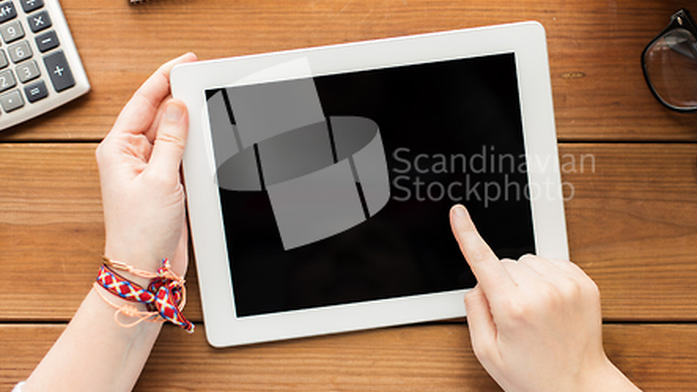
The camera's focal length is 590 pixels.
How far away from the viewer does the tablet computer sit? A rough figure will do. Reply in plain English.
The tablet computer sits 0.38 m from the camera.
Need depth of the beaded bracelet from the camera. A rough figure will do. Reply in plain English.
The z-distance from the camera to the beaded bracelet is 0.37 m.
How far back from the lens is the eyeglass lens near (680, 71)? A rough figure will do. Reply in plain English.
The eyeglass lens near (680, 71) has a depth from the camera of 0.40 m.
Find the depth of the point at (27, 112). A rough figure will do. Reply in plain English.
From where the picture was taken, the point at (27, 112) is about 0.39 m away.
